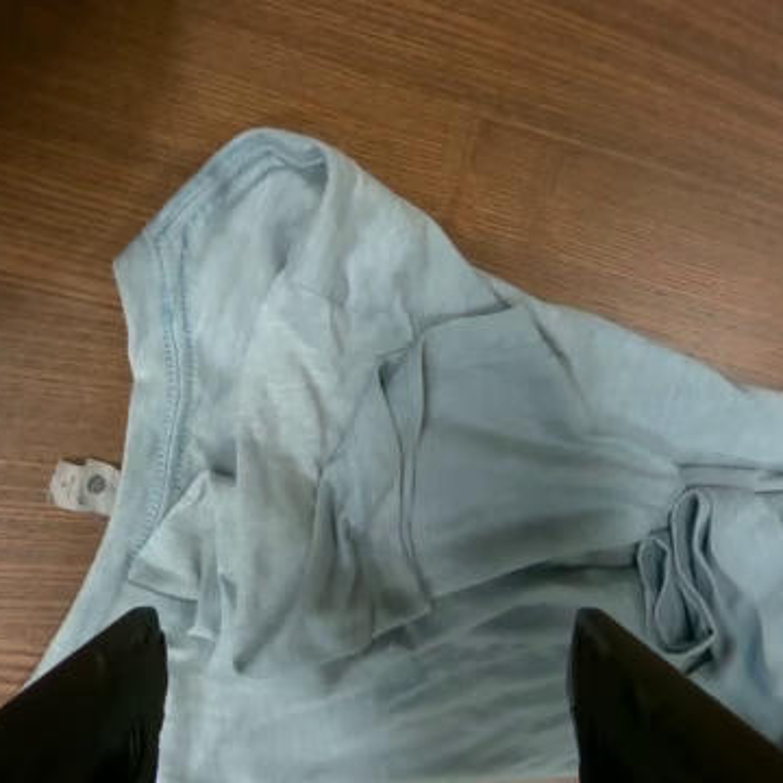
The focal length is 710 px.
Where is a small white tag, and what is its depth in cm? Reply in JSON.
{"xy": [83, 481], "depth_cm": 24.0}
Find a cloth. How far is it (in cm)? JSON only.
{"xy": [438, 466], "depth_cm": 28.1}
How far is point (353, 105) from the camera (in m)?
0.25
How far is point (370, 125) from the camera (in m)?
0.25
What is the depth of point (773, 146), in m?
0.30
